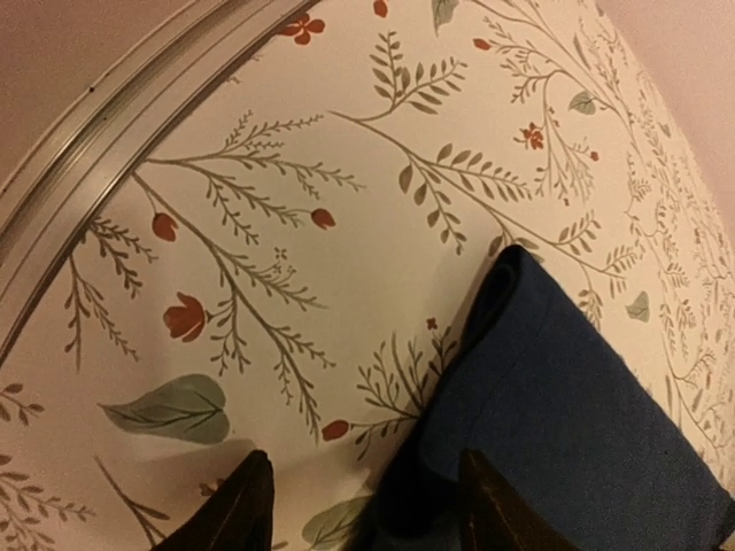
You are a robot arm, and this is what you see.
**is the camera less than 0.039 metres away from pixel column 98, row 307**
no

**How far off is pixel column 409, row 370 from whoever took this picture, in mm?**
118 millimetres

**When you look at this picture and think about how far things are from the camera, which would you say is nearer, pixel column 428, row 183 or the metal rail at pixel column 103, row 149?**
the metal rail at pixel column 103, row 149

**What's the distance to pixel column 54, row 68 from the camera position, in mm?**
83 millimetres

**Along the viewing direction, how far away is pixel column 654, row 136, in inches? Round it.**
9 inches

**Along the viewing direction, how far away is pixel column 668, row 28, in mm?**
209 millimetres

